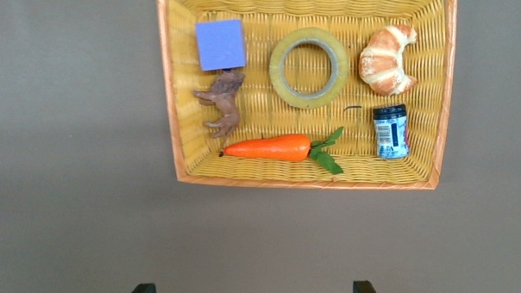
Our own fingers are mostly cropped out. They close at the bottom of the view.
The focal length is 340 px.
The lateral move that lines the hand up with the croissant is 0.158 m to the right.
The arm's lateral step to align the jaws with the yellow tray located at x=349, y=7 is 0.116 m to the right.
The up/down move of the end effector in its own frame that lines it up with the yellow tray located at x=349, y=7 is 0.248 m up.
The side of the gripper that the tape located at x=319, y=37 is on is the right.
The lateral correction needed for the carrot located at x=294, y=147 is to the right.
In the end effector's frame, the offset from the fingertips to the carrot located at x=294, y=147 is 0.040 m to the right, 0.047 m up and 0.357 m forward.
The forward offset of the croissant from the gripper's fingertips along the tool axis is 0.322 m.
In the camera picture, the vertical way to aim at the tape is up.
